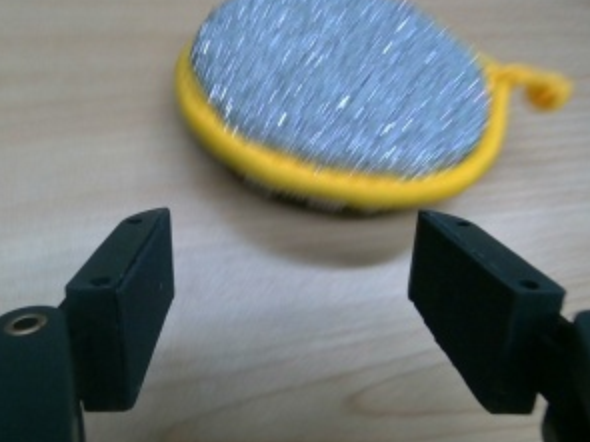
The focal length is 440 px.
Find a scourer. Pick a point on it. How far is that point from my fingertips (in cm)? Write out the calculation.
Where the fingertips would meet: at (289, 245), depth ≈ 11.4 cm
Scourer: at (341, 101), depth ≈ 14.1 cm
Ahead = object depth − fingertip depth = 14.1 − 11.4 = 2.7 cm
Right of the fingertips ≈ 1.9 cm
Down from the fingertips ≈ -4.5 cm
Total distance = √(ahead² + right² + down²) = √(2.7² + 1.9² + (-4.5)²) = 5.6 cm
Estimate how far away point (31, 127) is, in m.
0.162
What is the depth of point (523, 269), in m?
0.073
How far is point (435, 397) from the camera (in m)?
0.123
